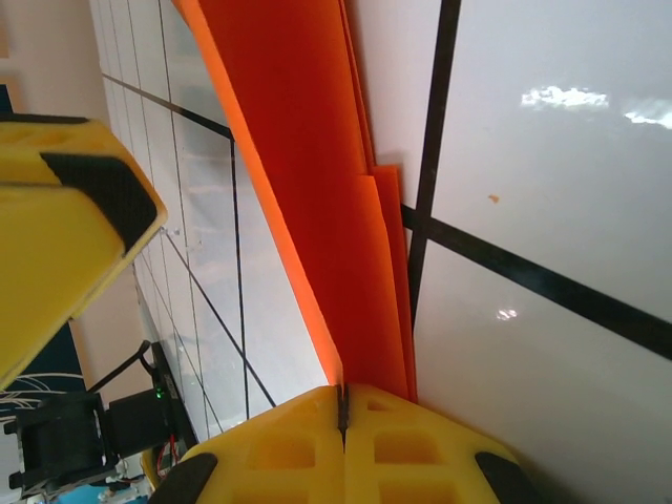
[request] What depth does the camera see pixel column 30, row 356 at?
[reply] 7.9 centimeters, roughly.
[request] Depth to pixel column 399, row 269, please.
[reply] It's about 7.9 centimeters away.
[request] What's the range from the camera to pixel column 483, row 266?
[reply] Pixel column 483, row 266 sits about 6.3 centimeters away.
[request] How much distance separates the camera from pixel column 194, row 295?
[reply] Close to 26.9 centimeters.
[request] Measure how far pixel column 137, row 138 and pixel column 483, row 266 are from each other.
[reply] Approximately 37.1 centimeters.
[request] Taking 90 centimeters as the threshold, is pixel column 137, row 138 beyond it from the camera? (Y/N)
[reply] N.
